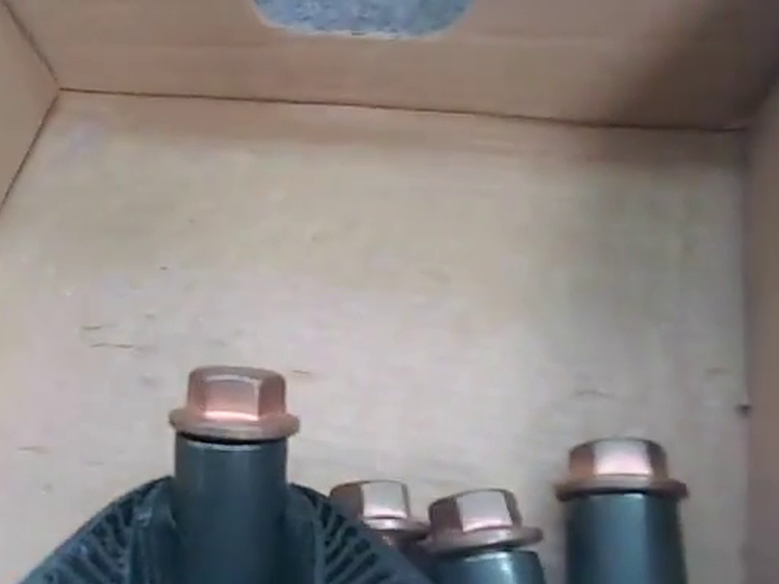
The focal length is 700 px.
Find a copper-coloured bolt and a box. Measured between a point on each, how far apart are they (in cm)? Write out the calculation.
Copper-coloured bolt: at (234, 403), depth ≈ 10.9 cm
Box: at (499, 231), depth ≈ 17.5 cm
Difference in the image plane ≈ 7.2 cm
Depth difference = 17.5 − 10.9 = 6.6 cm
Distance = √(difference in the image plane² + depth difference²) = √(7.2² + 6.6²) = 9.8 cm
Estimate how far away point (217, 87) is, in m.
0.204
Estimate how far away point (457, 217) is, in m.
0.179
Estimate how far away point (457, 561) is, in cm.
12.9
